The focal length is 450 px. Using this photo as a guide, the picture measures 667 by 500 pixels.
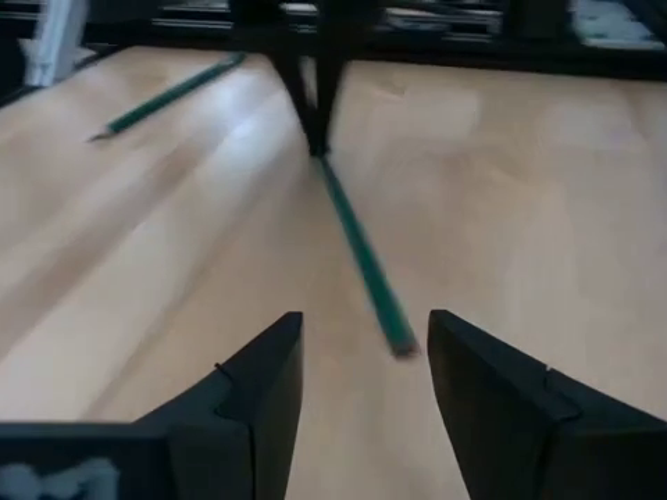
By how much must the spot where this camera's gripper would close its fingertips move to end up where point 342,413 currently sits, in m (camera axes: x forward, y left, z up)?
(0.023, 0.005, -0.029)

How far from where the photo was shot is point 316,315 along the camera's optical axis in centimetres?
16.1

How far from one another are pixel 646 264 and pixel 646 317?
3.0cm

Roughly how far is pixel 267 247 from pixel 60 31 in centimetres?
30.4

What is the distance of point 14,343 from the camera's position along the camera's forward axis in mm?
152

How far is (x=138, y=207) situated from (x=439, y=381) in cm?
17.2

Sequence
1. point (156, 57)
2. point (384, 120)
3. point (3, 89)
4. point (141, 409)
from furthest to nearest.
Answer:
1. point (156, 57)
2. point (3, 89)
3. point (384, 120)
4. point (141, 409)

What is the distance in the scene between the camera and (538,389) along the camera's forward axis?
0.067 meters

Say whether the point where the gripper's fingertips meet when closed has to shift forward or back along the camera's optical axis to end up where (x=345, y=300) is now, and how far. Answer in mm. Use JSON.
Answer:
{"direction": "forward", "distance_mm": 57}

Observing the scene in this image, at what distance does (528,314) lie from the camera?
0.525ft

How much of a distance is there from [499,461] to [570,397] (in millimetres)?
17

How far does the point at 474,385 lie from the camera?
0.080 meters

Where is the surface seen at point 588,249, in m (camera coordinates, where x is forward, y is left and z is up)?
(0.186, -0.104, 0.000)

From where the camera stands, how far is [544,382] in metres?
0.069

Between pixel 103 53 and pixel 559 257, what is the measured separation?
0.412 m

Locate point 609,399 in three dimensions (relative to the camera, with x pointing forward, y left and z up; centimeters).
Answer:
(6.5, -3.9, -2.1)

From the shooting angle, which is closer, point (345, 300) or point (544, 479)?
point (544, 479)

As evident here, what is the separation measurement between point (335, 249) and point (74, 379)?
4.13 inches

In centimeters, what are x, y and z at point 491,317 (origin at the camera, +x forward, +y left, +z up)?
(15.9, -5.5, -2.4)

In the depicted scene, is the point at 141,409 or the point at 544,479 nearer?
the point at 544,479

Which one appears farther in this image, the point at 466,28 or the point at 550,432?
the point at 466,28

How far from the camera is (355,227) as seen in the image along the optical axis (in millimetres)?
199

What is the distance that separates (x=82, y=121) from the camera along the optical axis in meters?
0.291

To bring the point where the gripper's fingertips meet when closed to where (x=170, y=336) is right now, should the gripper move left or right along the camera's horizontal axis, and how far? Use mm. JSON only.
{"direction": "left", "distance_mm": 64}

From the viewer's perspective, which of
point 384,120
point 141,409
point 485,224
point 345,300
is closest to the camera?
point 141,409

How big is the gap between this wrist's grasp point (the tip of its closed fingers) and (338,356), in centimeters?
4.2

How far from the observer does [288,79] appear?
0.215 m
